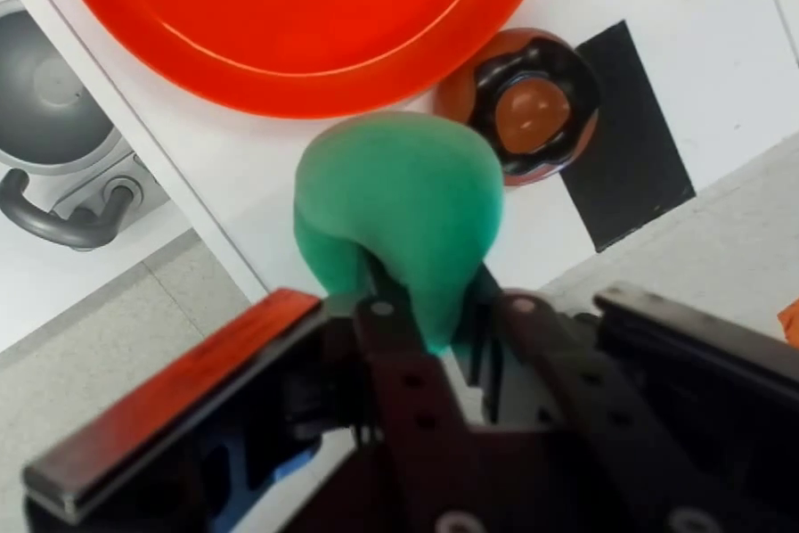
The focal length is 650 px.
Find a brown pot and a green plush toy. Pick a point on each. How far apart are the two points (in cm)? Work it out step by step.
Brown pot: pixel (522, 93), depth ~ 23.9 cm
Green plush toy: pixel (399, 179), depth ~ 15.1 cm
Difference across the image ~ 6.8 cm
Depth difference = 23.9 - 15.1 = 8.8 cm
Distance = sqrt(difference across the image**2 + depth difference**2) = sqrt(6.8**2 + 8.8**2) = 11.1 cm
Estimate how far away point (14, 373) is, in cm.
116.6
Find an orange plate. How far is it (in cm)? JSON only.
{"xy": [304, 1], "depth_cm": 24.3}
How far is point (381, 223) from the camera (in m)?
0.151
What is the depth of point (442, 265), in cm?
14.5
